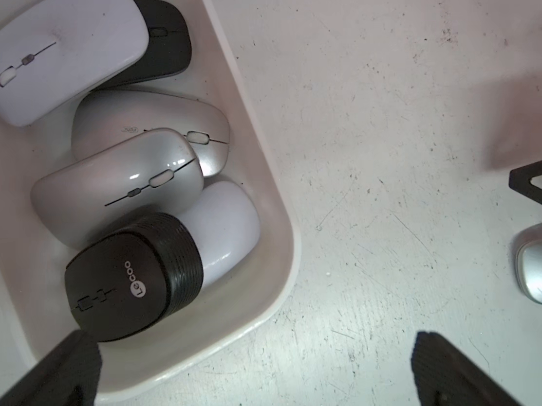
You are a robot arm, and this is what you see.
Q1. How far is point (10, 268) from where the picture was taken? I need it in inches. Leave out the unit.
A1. 7.4

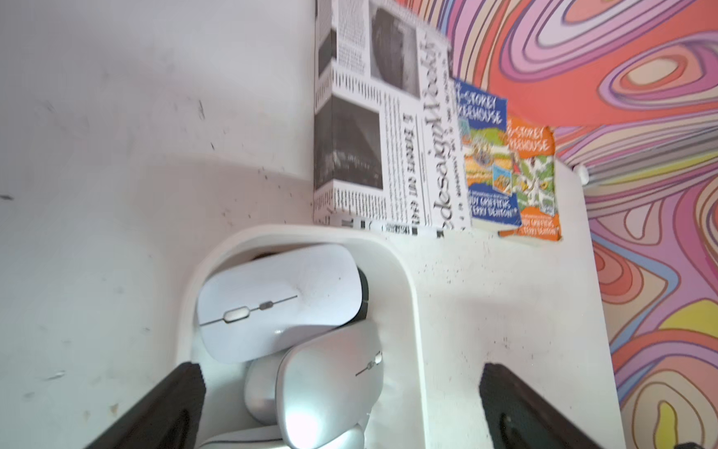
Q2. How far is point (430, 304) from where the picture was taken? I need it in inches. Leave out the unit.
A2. 12.6

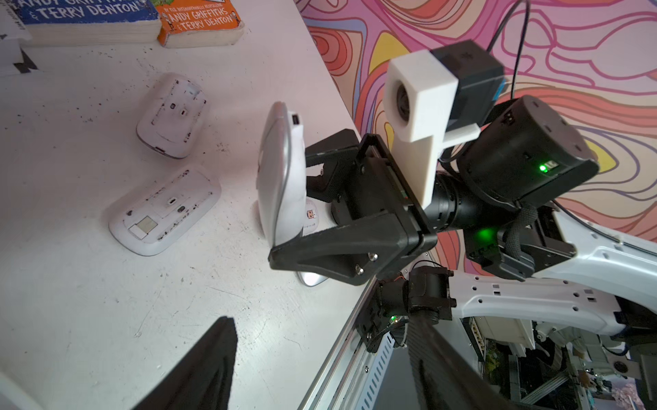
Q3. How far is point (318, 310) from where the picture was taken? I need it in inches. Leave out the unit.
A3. 14.7

